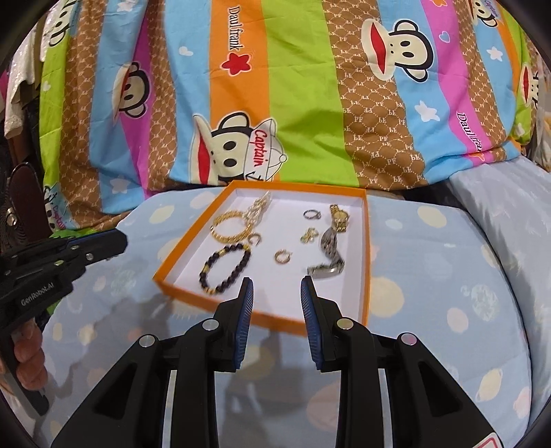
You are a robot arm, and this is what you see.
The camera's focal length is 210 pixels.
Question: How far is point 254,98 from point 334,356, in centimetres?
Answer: I get 46.5 centimetres.

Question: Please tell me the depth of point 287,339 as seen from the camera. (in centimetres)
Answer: I'd estimate 16.7 centimetres.

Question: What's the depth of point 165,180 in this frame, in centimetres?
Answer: It's 46.7 centimetres away.

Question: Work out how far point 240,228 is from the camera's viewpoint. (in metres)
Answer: About 0.287 metres.

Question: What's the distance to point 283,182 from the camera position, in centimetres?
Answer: It's about 31.7 centimetres away.

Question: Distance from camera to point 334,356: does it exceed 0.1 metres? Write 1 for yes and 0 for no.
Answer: 0

